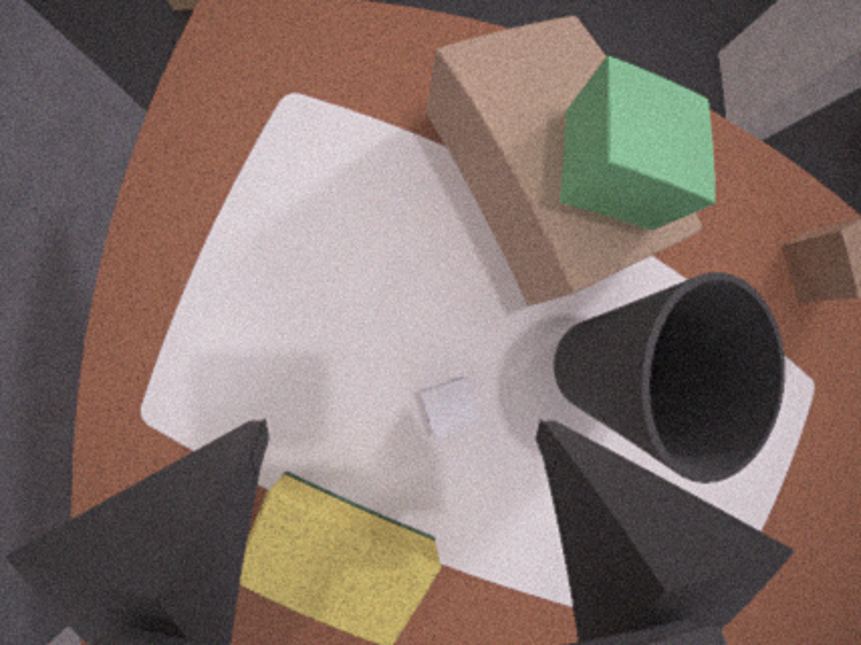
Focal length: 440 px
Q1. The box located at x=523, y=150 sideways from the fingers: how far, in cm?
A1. 5.4cm to the right.

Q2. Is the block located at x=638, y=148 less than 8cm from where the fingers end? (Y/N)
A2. N.

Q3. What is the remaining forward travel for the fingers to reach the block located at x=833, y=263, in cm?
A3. About 11.4cm.

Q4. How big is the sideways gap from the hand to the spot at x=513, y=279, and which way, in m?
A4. 0.067m to the right.

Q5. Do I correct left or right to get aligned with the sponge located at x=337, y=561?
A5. Left.

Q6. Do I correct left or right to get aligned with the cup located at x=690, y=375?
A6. Right.

